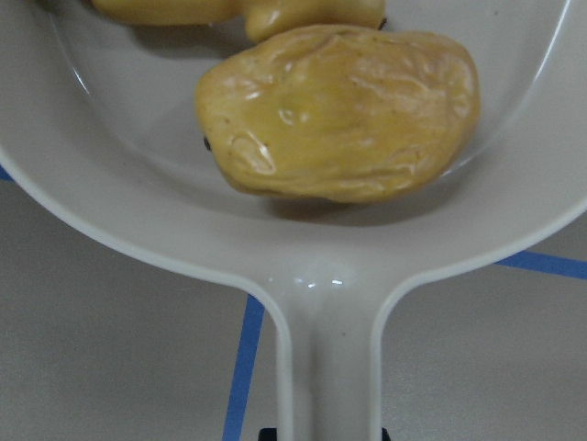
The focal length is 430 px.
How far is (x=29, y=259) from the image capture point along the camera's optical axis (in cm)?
20.8

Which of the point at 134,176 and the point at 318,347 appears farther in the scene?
the point at 134,176

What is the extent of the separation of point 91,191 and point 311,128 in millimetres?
73

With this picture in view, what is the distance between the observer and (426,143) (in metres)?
0.127

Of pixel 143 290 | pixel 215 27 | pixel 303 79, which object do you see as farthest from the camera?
pixel 143 290

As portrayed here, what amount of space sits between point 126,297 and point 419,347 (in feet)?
0.520

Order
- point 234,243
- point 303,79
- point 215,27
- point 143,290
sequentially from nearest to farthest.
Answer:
point 303,79, point 234,243, point 215,27, point 143,290

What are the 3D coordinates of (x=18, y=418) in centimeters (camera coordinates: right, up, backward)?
(-14.9, -10.5, -22.9)

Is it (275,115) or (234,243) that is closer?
(275,115)

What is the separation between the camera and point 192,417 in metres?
0.237

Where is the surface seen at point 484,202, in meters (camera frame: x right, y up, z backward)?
(0.067, 0.007, -0.149)

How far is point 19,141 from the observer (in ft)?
0.423

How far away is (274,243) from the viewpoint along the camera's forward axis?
14.6cm

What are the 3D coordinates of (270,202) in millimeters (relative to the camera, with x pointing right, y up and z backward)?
(-9, 8, -164)

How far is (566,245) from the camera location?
0.227 meters

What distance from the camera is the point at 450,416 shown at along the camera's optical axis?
0.813ft

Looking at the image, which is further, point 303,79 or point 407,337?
point 407,337

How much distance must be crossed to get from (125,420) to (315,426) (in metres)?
0.149

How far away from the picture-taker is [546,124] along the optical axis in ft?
0.520

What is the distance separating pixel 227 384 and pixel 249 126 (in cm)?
16.1

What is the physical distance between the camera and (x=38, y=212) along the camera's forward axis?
0.663ft

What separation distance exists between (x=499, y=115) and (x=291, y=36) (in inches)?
3.83

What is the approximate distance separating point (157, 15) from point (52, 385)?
0.634 feet
